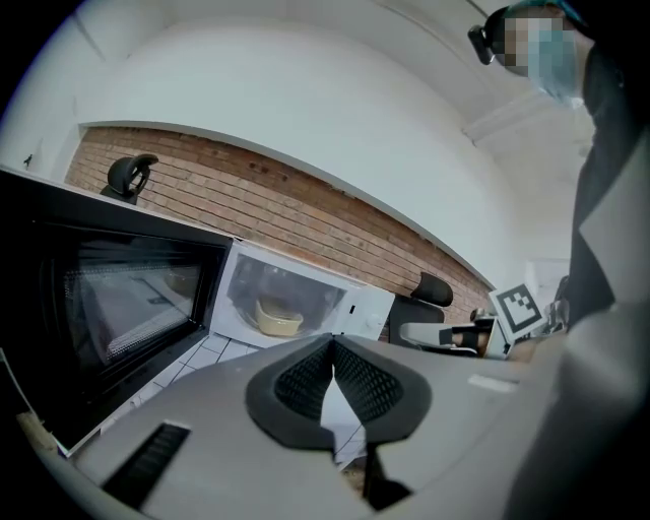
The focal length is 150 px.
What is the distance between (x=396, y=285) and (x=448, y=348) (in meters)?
0.873

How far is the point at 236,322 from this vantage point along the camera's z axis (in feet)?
1.086

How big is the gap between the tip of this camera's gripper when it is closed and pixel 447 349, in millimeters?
155

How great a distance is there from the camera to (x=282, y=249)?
0.767 meters

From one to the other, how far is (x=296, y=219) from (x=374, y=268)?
1.754 ft

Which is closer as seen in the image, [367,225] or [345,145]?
[345,145]

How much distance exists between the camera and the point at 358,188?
2.341ft

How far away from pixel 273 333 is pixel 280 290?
182mm

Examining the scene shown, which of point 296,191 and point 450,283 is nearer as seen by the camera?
point 296,191

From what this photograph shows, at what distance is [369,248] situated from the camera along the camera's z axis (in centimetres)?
89.0

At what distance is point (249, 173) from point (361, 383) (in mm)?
934

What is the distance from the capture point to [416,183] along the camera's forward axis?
79.6 cm

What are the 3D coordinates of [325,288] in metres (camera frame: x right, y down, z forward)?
(-0.004, 0.092, 0.469)

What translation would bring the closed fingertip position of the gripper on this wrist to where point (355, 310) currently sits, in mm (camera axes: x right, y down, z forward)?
(69, 81, 277)

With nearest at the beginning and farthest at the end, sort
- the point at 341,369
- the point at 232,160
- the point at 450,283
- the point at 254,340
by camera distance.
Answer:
the point at 341,369 → the point at 254,340 → the point at 232,160 → the point at 450,283

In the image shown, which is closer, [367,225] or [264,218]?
[264,218]

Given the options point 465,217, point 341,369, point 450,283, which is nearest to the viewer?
point 341,369

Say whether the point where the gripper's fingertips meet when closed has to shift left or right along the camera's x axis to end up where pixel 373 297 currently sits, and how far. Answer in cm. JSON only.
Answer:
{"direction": "right", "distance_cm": 10.7}

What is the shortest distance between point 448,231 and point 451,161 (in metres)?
0.573

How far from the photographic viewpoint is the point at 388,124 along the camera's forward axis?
734mm

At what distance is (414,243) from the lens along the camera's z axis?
0.980 metres

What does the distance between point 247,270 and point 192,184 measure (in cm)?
65.0

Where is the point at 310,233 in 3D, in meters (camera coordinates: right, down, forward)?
(-0.087, -0.139, 0.800)

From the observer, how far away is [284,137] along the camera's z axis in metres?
0.610

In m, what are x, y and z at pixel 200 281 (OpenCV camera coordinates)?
(-0.240, 0.043, 0.242)

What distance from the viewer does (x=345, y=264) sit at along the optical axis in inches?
33.69

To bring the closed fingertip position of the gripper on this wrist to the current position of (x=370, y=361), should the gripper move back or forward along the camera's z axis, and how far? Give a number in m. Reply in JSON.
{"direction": "back", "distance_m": 0.041}
